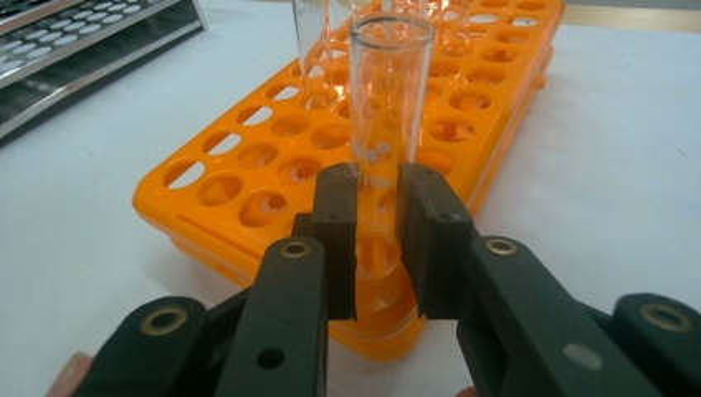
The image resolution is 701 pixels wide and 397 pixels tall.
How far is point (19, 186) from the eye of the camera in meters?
0.24

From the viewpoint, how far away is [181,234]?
5.18 inches

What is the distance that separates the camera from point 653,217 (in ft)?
0.54

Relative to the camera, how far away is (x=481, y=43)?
19.2 cm

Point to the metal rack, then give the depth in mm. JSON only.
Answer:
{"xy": [75, 50], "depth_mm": 299}

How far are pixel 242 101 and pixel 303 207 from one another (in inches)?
3.34

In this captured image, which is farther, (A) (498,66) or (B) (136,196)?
(A) (498,66)

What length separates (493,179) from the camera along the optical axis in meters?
0.19

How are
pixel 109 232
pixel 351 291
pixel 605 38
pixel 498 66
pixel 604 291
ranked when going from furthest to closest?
pixel 605 38 > pixel 109 232 > pixel 498 66 > pixel 604 291 > pixel 351 291

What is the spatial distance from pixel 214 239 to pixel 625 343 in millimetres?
114

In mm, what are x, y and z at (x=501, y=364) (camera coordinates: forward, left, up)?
(65, -28, -30)

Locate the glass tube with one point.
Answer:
[386, 124]

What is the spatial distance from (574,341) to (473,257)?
2.4 cm

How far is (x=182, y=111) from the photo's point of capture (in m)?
0.28

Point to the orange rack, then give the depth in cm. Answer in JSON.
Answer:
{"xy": [273, 181], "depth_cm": 13.8}

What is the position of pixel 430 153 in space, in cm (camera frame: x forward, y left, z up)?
(13.9, -3.1, 1.7)

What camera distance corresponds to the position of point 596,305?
140mm

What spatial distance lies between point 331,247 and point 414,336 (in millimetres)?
64

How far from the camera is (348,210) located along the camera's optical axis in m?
0.08

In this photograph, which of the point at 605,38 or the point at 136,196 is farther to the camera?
the point at 605,38
